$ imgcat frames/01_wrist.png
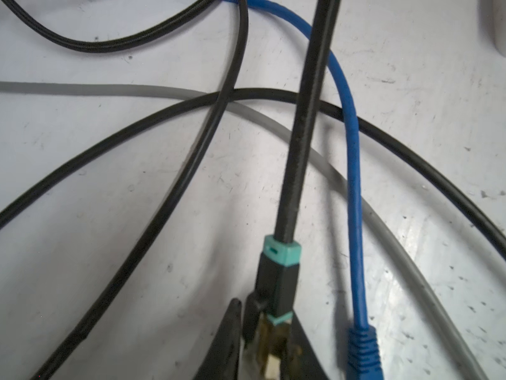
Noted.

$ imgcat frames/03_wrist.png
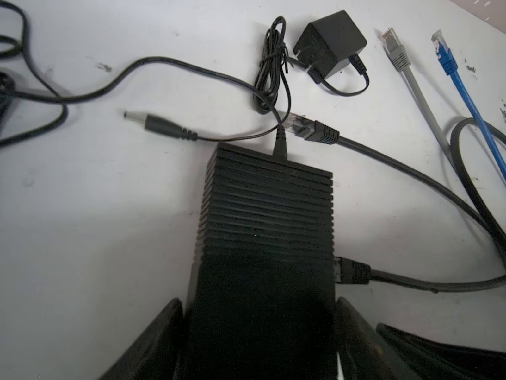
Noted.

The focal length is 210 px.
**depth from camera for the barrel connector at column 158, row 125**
In this image, the depth of the barrel connector at column 158, row 125 is roughly 112 mm.

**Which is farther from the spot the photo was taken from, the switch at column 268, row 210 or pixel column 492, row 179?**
Ranking the switch at column 268, row 210 and pixel column 492, row 179 by depth, the farther comes out as pixel column 492, row 179.

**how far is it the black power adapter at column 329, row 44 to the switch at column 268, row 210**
The black power adapter at column 329, row 44 and the switch at column 268, row 210 are 127 mm apart.

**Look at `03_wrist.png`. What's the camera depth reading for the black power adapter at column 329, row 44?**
From the look of it, the black power adapter at column 329, row 44 is 149 mm from the camera.

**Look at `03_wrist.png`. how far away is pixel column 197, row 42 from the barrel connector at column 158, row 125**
The straight-line distance between the barrel connector at column 158, row 125 and pixel column 197, row 42 is 67 mm.

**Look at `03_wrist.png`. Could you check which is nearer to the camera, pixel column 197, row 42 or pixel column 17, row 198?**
Looking at pixel column 197, row 42 and pixel column 17, row 198, what sits nearer the lens is pixel column 17, row 198.

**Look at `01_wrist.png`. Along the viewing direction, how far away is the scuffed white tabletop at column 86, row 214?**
The range from the camera to the scuffed white tabletop at column 86, row 214 is 126 mm.

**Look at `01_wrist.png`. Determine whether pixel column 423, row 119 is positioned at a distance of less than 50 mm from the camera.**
No

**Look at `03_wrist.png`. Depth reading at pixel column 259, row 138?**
Pixel column 259, row 138 lies at roughly 138 mm from the camera.

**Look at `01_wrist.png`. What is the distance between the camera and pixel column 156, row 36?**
Seen from the camera, pixel column 156, row 36 lies at a depth of 154 mm.

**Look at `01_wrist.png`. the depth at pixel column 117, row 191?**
Pixel column 117, row 191 lies at roughly 128 mm from the camera.

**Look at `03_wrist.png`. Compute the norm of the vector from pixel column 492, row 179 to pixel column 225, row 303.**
Going straight from pixel column 492, row 179 to pixel column 225, row 303 covers 338 mm.

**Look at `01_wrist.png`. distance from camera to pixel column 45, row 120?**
Along the camera's viewing axis, pixel column 45, row 120 is 145 mm out.

